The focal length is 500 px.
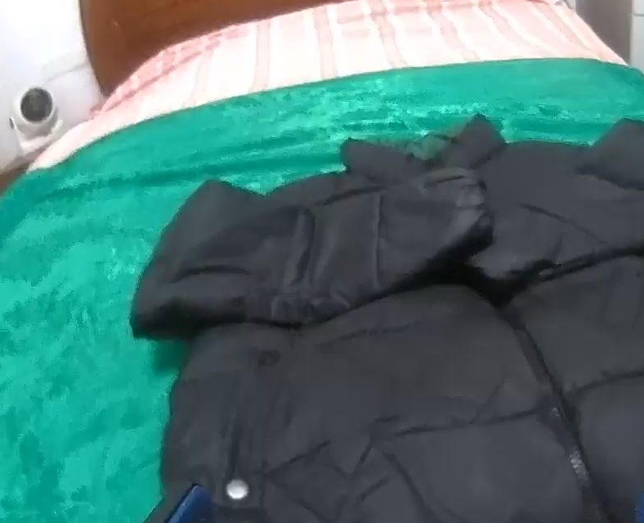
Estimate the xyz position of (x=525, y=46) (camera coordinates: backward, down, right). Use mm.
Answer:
(-1293, -645, 550)

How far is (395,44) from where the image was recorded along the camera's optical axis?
1407 mm

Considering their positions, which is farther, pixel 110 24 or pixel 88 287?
pixel 110 24

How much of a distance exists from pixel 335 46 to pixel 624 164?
1177mm

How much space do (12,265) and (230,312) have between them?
1.652 ft

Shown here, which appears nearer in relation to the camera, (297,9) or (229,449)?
(229,449)

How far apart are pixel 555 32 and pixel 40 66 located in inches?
79.66

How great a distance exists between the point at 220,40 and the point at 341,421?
1666 millimetres

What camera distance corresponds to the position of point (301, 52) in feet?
4.741

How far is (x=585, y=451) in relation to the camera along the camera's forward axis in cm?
22.9

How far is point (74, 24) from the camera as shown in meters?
1.786

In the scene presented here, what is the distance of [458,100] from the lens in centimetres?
90.8

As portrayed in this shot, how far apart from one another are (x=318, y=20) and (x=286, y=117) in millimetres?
790

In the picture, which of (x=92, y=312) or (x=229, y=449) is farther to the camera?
(x=92, y=312)

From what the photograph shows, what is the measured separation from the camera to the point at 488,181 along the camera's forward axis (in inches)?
20.99

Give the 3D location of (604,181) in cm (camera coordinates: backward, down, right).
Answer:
(-43.9, -8.8, 27.1)

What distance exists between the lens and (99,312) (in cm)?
54.6

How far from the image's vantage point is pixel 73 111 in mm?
1982

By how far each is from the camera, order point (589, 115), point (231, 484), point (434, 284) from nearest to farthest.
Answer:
1. point (231, 484)
2. point (434, 284)
3. point (589, 115)

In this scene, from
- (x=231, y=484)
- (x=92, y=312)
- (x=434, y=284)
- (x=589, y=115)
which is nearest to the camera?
(x=231, y=484)

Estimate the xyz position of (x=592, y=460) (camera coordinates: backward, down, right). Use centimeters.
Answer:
(-22.4, 10.3, 14.1)

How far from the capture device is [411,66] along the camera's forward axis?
4.111 feet

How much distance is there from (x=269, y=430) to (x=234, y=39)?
1600 mm
